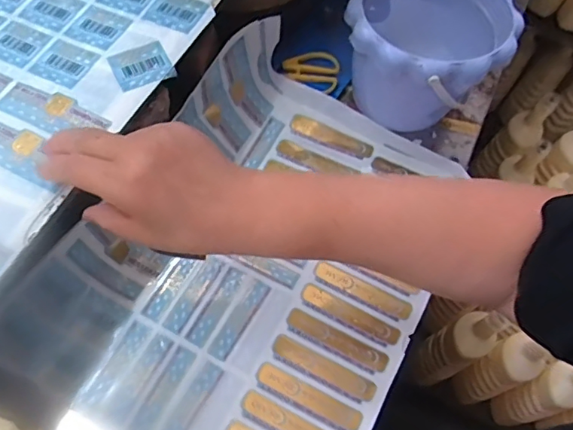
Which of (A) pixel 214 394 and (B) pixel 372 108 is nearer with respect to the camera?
(A) pixel 214 394

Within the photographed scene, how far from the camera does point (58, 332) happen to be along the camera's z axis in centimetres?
40.3

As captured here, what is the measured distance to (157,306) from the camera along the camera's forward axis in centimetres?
44.3

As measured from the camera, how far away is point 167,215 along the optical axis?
0.316 metres

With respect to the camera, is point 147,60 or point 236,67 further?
point 236,67

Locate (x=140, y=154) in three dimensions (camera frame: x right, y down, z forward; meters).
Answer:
(-0.092, -0.037, 0.309)

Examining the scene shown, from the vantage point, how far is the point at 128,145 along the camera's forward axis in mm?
312

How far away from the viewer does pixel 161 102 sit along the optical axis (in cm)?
43.7

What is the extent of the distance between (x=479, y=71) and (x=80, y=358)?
435 millimetres

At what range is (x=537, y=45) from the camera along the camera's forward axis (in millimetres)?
1217

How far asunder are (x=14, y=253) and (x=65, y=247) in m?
0.089

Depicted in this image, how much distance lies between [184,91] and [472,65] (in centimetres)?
25.3

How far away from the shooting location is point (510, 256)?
1.123 ft

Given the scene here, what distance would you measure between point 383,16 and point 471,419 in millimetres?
753

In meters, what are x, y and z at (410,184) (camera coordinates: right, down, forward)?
(0.080, -0.018, 0.353)

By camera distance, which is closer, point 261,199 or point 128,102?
point 261,199

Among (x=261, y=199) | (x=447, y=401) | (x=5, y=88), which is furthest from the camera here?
(x=447, y=401)

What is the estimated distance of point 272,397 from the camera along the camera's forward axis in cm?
41.3

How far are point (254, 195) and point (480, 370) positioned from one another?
72.4 cm

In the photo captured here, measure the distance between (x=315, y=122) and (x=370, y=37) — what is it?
0.110 m

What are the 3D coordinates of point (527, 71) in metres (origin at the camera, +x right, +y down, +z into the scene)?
(0.531, -0.311, 1.273)

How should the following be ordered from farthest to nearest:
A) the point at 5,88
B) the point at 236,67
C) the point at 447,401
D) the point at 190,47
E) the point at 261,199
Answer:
the point at 447,401 > the point at 236,67 > the point at 190,47 > the point at 5,88 > the point at 261,199

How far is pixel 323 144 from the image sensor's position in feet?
1.870
